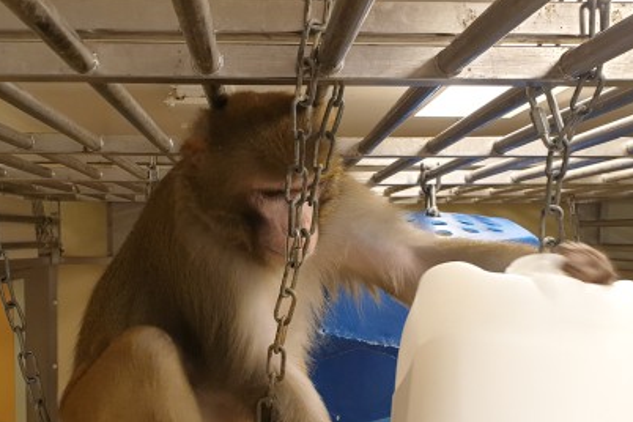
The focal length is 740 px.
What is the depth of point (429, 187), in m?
2.16
